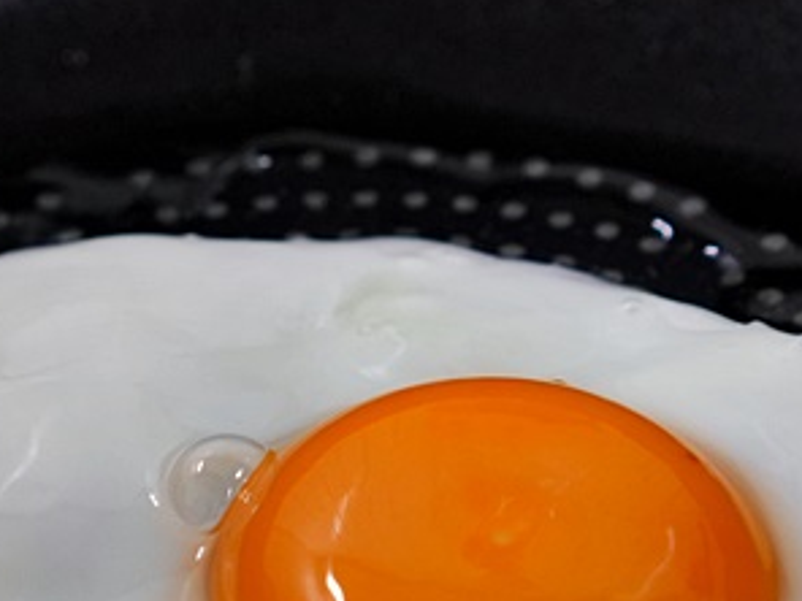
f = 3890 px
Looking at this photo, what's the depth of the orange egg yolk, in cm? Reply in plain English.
Close to 28.0 centimeters.
